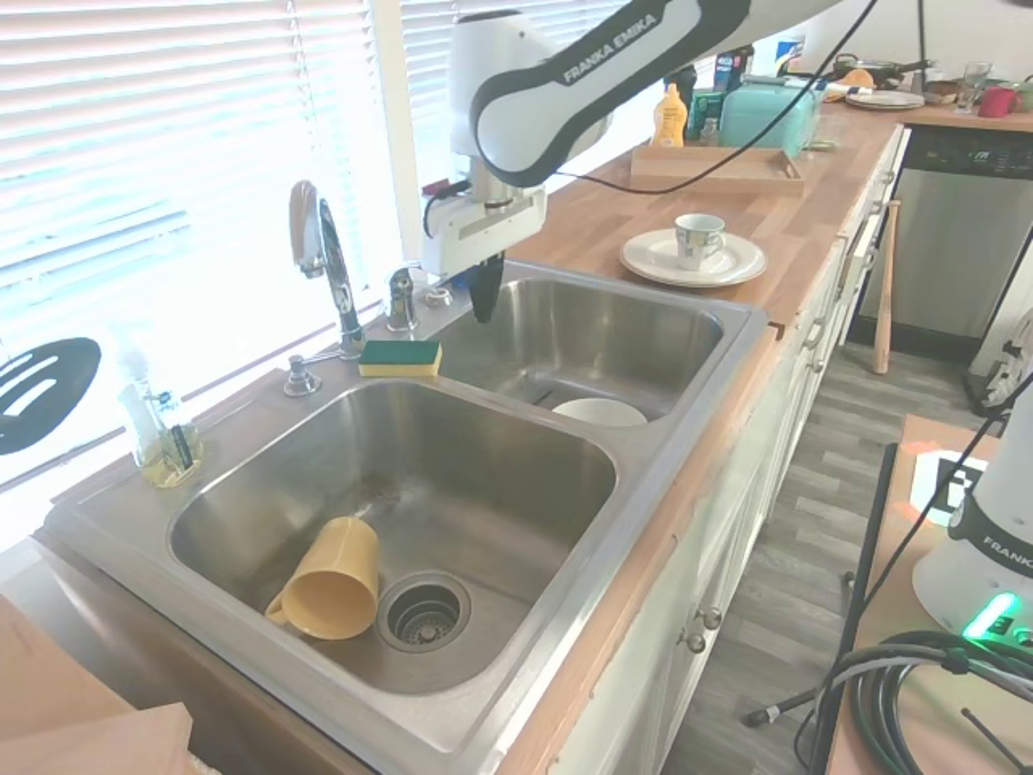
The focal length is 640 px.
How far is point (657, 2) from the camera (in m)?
0.479
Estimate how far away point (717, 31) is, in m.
0.479
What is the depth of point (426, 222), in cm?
67.9
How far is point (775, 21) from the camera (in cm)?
49.5
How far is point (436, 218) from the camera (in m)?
0.683
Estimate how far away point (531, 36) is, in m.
0.620
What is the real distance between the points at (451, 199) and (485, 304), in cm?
15.8
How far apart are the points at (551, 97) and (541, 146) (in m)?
0.039
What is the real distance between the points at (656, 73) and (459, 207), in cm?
26.0
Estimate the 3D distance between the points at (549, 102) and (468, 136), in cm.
15.9
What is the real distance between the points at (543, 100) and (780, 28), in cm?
19.6
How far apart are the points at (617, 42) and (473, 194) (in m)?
0.246
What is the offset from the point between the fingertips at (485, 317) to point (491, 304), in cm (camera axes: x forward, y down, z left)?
-2.0, -1.4, -0.9
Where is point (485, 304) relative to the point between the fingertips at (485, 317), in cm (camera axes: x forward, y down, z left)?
-3.0, -1.3, -0.1
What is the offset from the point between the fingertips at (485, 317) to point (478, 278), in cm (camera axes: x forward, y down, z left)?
-5.3, -4.2, 0.5
